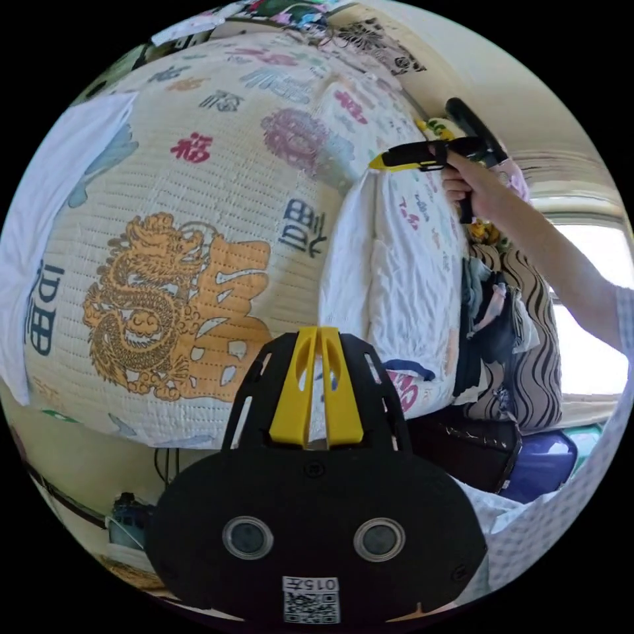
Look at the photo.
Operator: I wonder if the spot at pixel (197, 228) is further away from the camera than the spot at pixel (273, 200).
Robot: No.
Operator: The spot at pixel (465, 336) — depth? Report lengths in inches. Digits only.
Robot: 26.8
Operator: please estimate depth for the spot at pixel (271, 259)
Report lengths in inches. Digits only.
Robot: 7.7
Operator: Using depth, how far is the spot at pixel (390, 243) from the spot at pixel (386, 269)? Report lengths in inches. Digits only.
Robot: 2.3
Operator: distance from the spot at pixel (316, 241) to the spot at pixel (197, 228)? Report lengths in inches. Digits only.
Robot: 5.6
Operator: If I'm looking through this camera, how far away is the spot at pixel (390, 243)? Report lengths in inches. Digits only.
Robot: 11.9
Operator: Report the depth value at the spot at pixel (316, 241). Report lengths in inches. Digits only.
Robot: 9.0
